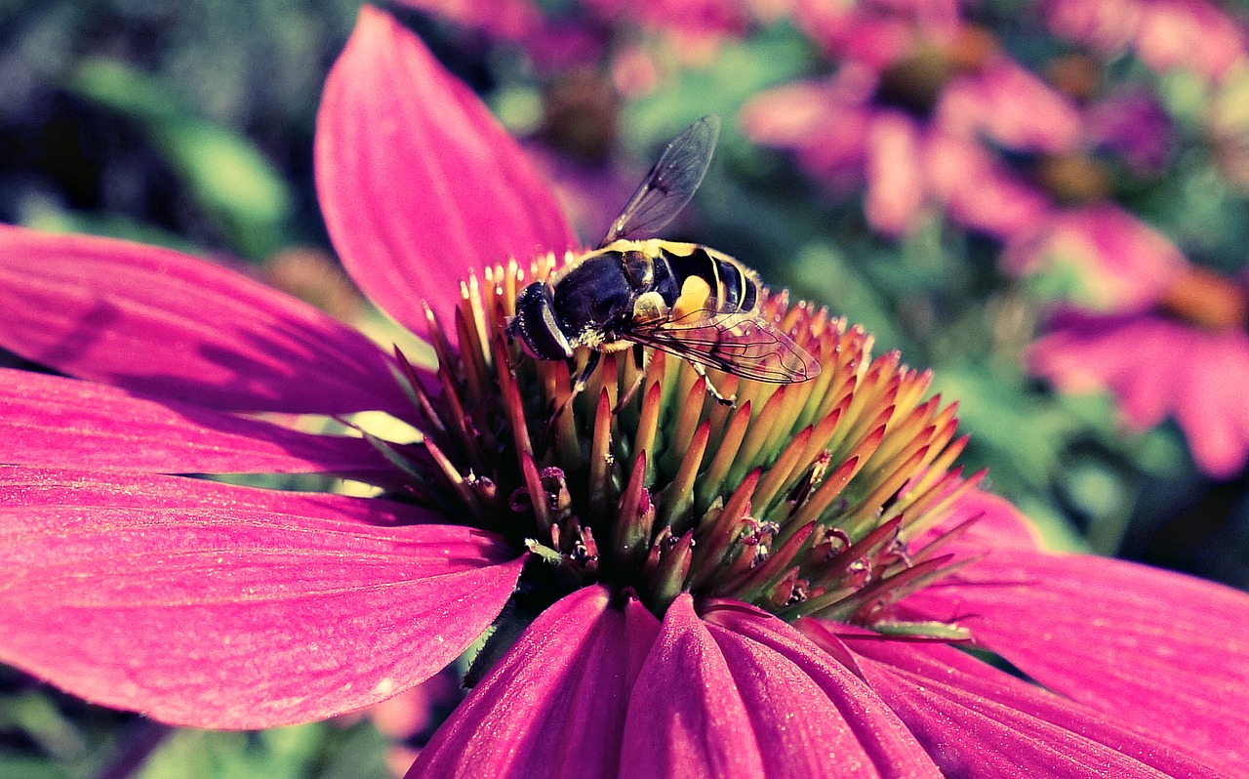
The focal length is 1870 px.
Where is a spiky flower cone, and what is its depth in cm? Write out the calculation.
Position in the image: (699, 466)
Edges: (423, 415), (948, 506)
Span in the image = √((948 - 423)² + (506 - 415)²) = 533 px
True span ≈ 2.8 cm
Distance from the camera = focal length × true span / span in the image = 1870 × 2.8 / 533 = 9.8 cm
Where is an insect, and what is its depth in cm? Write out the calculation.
Position in the image: (660, 289)
Edges: (530, 284), (817, 361)
Span in the image = √((817 - 530)² + (361 - 284)²) = 297 px
True span ≈ 1.6 cm
Distance from the camera = focal length × true span / span in the image = 1870 × 1.6 / 297 = 10.1 cm
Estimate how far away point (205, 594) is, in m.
0.083
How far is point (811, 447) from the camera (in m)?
0.101
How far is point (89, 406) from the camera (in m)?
0.098
